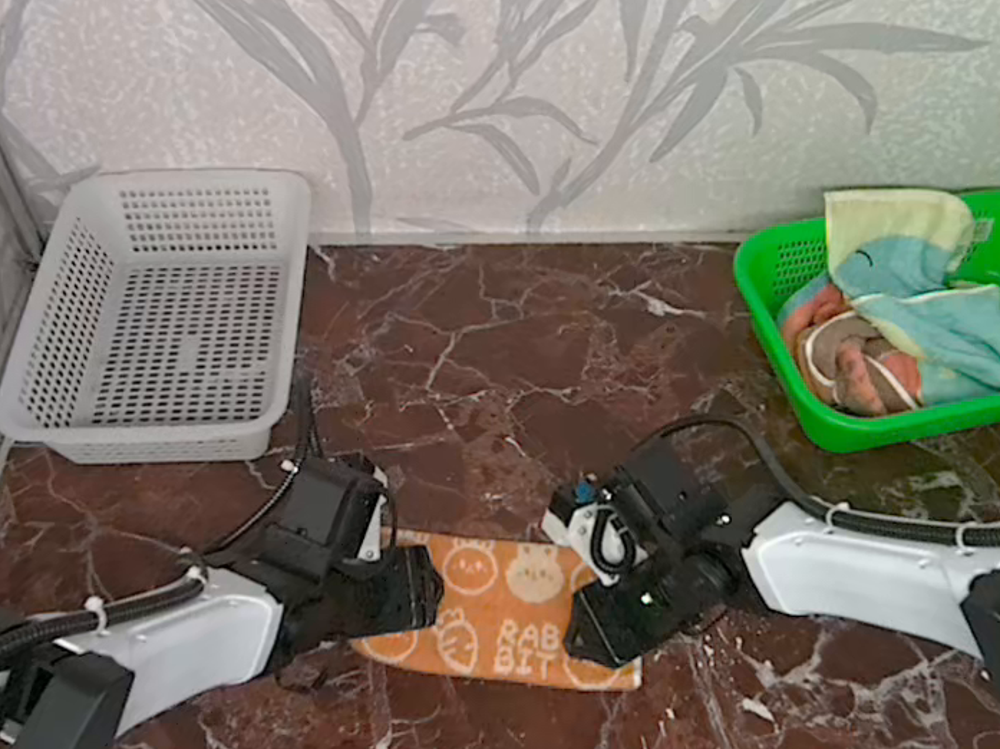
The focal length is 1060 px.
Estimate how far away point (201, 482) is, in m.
1.043
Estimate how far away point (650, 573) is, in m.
0.805
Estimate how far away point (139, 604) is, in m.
0.577
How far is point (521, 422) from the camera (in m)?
1.080
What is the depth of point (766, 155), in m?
1.203
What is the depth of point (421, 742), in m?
0.874
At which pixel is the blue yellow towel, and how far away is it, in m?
(895, 254), 1.138 m
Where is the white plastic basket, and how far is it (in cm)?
(161, 323), 115.6 cm
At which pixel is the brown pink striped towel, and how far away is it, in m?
(858, 360), 1.039 m
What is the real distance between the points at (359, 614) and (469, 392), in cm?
34.6
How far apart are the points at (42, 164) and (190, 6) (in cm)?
28.7
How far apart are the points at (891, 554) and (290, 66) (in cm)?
78.3
